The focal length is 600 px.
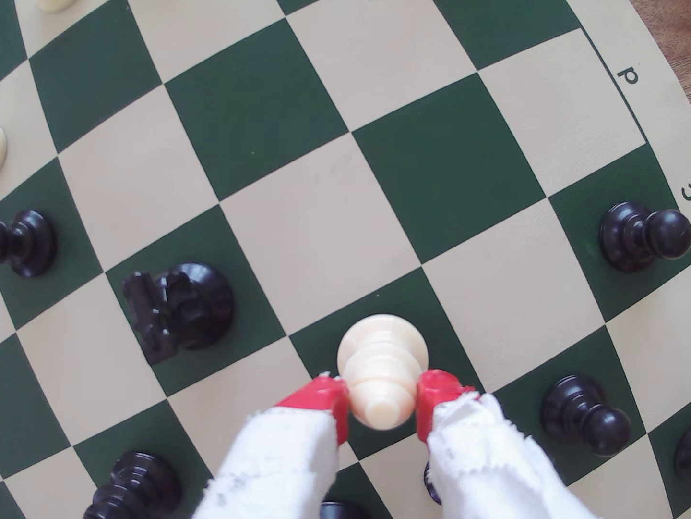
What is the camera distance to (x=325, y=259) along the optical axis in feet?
0.475

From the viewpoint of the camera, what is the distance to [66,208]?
0.146 m

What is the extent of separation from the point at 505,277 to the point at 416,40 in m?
0.065

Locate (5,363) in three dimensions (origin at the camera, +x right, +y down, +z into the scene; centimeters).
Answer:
(-10.3, 3.0, 14.7)

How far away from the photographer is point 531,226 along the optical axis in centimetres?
14.4

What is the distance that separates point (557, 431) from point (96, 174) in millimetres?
139

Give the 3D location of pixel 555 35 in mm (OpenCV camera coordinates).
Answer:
(57, -62, 144)

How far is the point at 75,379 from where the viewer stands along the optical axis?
0.480 feet

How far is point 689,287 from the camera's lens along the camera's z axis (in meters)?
0.143

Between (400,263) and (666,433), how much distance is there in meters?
0.094

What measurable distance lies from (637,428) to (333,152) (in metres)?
0.113

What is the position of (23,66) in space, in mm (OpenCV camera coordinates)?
(-101, -61, 147)

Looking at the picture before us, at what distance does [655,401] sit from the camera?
0.469 feet

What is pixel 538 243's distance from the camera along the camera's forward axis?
0.472ft

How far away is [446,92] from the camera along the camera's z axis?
14.4 centimetres

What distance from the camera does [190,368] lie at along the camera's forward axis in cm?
14.6

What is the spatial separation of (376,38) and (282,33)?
0.025 m

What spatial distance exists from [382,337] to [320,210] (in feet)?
0.121
